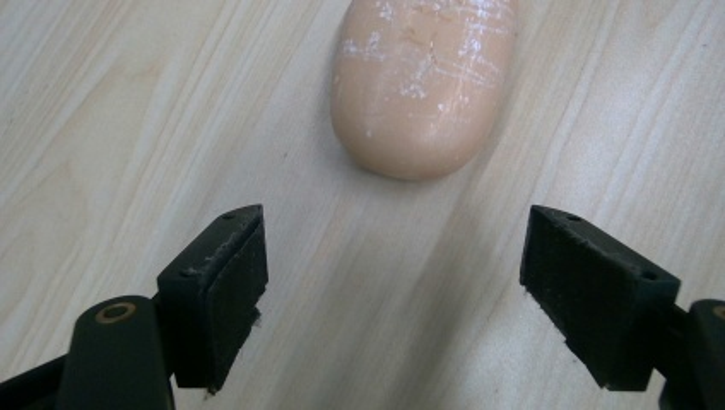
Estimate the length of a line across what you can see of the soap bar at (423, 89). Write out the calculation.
True size ≈ 5.5 cm
Endpoints: (332, 89), (501, 89)
Size in the image = 501 - 332 = 169 px
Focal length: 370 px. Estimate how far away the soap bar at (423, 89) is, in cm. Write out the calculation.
Distance from the camera = focal length · true size / size in the image = 370 · 5.5 / 169 = 12.0 cm
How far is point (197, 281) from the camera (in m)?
0.064
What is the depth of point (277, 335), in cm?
13.5
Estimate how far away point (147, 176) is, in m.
0.147
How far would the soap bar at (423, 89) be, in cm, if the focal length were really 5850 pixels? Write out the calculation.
Distance from the camera = focal length · true size / size in the image = 5850 · 5.5 / 169 = 190.4 cm
